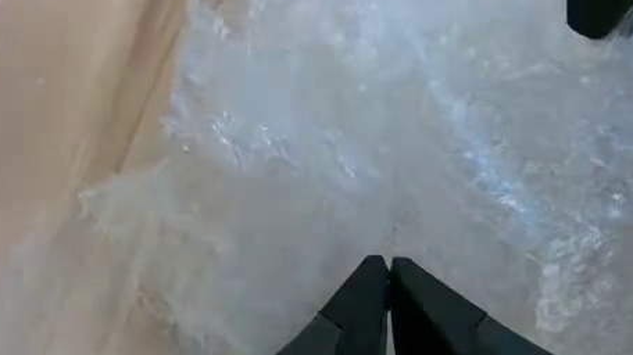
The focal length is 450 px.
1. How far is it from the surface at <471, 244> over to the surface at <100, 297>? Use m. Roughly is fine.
0.14 meters
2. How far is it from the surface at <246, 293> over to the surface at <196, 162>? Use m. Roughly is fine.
0.05 meters
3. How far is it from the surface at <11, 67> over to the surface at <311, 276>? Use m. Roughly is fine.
0.14 meters
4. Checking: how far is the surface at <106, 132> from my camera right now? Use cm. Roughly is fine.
18 centimeters
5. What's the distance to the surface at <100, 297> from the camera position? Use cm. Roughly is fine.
17 centimeters
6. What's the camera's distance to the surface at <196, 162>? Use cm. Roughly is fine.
18 centimeters
